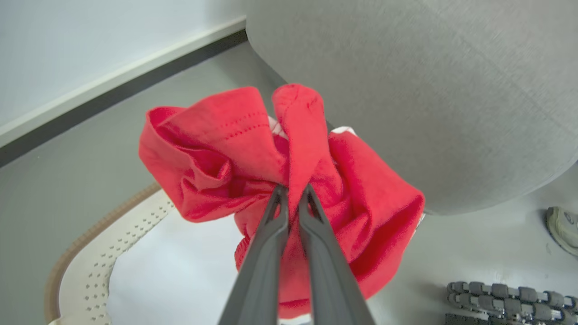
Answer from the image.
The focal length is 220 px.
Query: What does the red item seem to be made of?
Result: Cloth or fabric
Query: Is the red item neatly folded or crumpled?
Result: Crumpled and bunched up
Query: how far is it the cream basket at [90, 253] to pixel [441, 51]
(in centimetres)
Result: Close to 48.6 cm.
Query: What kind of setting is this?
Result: It is an indoor floor area beside a wall and a large grey upholstered piece of furniture.
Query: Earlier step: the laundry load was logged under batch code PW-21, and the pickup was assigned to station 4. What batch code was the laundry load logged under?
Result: PW-21
